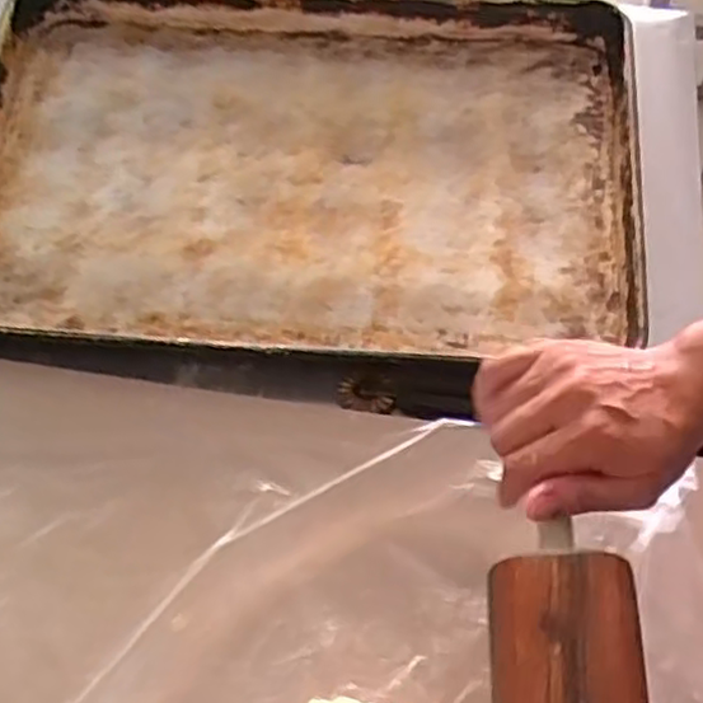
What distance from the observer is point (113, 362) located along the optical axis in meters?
0.74

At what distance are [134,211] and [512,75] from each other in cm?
39.7

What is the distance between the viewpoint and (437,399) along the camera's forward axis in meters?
0.70

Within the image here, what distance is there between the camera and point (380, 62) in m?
0.90

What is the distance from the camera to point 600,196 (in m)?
0.79

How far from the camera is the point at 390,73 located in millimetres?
894

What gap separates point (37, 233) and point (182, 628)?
1.342 ft

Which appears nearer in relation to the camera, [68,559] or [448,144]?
[68,559]

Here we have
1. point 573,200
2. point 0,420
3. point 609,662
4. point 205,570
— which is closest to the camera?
point 609,662

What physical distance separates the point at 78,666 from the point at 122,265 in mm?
346

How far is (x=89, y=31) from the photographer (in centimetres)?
93.9

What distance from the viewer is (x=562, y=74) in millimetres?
868

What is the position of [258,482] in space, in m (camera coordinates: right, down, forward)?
(-0.071, 0.101, 0.669)

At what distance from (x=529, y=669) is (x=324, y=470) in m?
0.27

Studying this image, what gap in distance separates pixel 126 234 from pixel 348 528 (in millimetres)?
355

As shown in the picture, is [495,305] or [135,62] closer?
[495,305]

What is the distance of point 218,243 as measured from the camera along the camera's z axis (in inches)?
31.19

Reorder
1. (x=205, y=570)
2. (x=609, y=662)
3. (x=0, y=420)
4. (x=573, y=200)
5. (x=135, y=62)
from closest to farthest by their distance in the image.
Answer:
(x=609, y=662)
(x=205, y=570)
(x=0, y=420)
(x=573, y=200)
(x=135, y=62)

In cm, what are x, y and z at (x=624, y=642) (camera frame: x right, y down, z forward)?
(13.7, 14.6, 42.1)

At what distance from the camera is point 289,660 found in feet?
1.93

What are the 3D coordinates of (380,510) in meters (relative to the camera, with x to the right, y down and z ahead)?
(0.022, 0.117, 0.632)

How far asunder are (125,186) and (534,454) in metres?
0.52

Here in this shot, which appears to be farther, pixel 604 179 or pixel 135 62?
pixel 135 62
